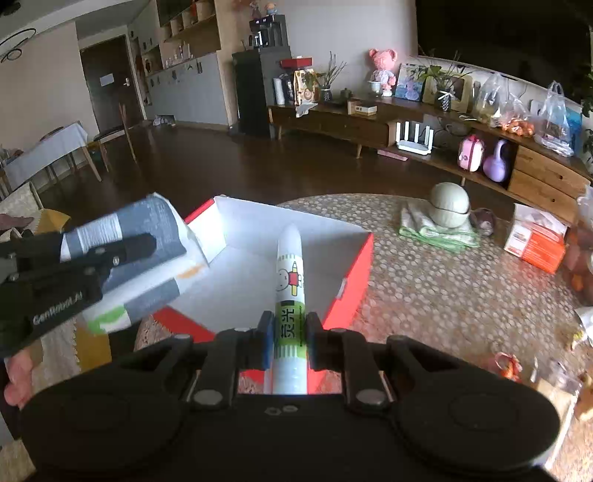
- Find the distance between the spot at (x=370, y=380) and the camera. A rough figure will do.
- 6 cm
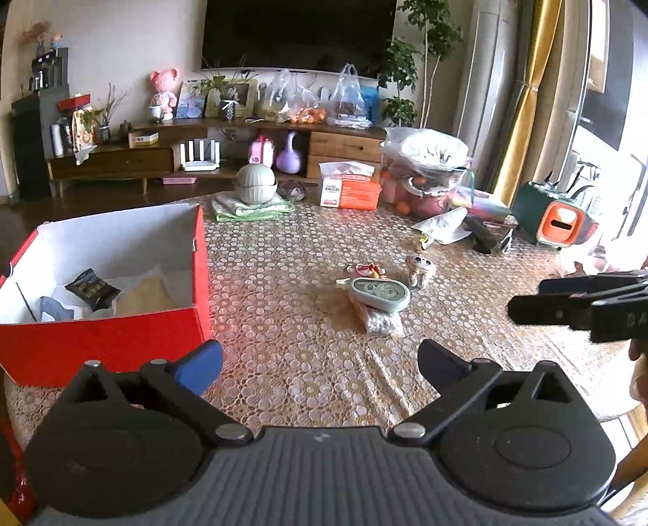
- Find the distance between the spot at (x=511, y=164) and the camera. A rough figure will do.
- 145 cm
